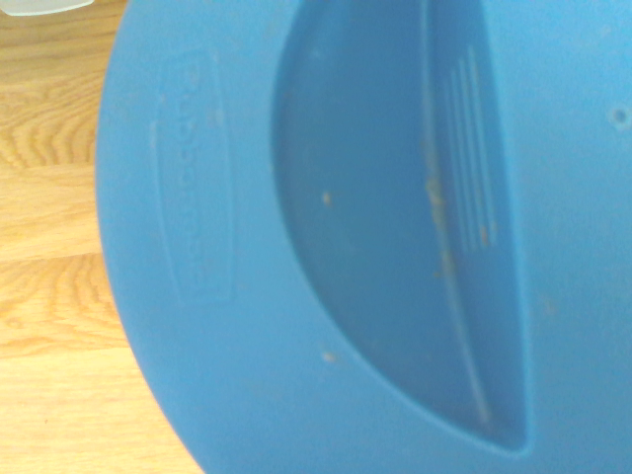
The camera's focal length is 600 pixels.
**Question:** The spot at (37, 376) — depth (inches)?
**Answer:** 12.3 inches.

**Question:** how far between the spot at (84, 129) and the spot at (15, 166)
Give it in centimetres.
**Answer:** 4.2 centimetres.

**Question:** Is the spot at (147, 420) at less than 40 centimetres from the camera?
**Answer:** Yes.

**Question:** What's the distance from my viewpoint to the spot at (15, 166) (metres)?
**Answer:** 0.328 metres.

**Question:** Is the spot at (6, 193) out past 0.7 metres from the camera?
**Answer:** No.

